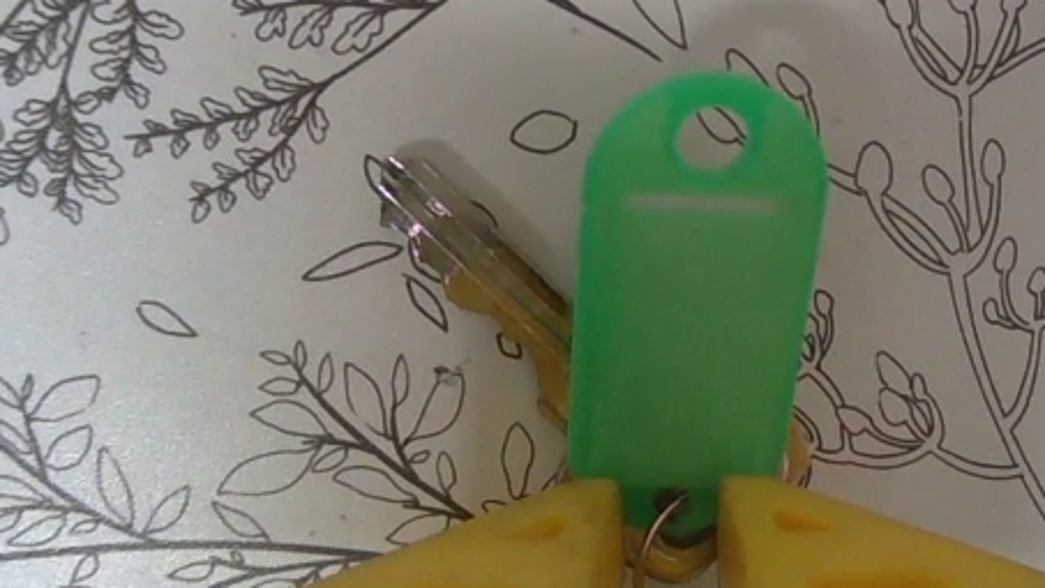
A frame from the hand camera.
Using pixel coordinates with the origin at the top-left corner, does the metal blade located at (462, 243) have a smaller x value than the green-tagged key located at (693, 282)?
yes
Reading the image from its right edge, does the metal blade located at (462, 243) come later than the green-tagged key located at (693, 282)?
yes
